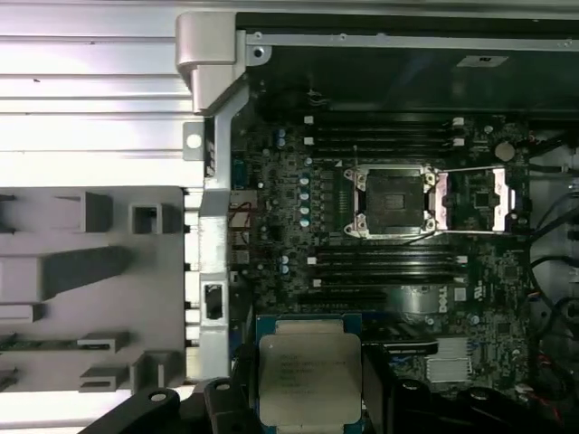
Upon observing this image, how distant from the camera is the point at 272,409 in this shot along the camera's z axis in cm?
14.4

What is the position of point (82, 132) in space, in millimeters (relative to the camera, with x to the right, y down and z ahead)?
(-214, -92, 368)

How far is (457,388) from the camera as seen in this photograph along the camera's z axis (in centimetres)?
36.4

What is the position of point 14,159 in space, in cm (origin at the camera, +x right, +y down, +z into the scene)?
(-28.4, -6.4, 36.5)

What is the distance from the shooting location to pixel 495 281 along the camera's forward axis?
366 mm

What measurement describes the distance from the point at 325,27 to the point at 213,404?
0.668 ft

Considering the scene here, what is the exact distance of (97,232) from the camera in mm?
343

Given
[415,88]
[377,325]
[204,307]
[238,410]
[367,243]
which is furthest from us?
[367,243]

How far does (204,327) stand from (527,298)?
0.337m

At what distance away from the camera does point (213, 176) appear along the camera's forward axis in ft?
0.725

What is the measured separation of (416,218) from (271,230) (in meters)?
0.146

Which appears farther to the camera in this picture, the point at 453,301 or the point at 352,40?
the point at 453,301

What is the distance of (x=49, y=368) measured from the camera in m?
0.359

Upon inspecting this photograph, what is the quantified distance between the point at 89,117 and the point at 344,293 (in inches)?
12.54

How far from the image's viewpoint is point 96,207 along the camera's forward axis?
1.122 ft

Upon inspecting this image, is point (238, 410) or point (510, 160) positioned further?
point (510, 160)

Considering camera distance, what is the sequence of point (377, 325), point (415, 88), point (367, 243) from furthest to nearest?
point (367, 243) > point (377, 325) > point (415, 88)

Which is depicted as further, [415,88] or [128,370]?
[128,370]

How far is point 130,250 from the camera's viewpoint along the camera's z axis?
0.364 meters

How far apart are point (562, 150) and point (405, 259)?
21.8 cm

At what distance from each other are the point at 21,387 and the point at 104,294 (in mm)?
125

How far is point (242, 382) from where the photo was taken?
11.9cm

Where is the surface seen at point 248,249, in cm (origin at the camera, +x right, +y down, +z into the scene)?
(-3.9, 2.6, 34.4)
